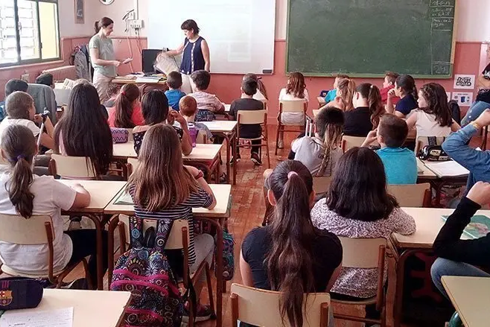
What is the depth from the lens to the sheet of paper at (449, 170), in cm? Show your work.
Opposite edges: (424, 164), (469, 173)
Physical size parallel to the image plane ≈ 30.3 cm
Size in pixels = √((469 - 424)² + (173 - 164)²) = 46 px
Focal length ≈ 570 px
Depth = focal length · physical size / size in pixels = 570 · 30.3 / 46 = 375.5 cm
